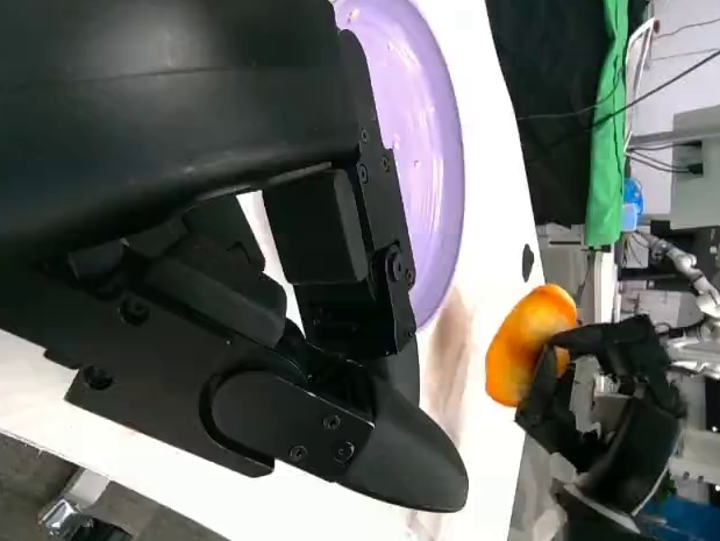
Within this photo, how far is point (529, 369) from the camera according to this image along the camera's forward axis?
1.088 ft

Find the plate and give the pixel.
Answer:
[426,144]

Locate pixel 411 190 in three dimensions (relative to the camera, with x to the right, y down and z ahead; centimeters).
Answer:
(3.5, -5.5, 31.6)

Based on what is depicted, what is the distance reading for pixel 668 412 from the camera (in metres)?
0.28

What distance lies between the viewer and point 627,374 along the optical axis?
30.2cm

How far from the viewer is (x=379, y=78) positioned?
27.7cm

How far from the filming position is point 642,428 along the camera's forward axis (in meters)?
0.28

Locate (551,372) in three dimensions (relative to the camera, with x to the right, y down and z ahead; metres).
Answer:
(0.138, 0.074, 0.325)

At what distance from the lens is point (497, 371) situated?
0.34m

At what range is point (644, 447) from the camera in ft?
0.89

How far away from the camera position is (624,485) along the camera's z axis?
10.61 inches

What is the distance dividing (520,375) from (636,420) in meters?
0.08
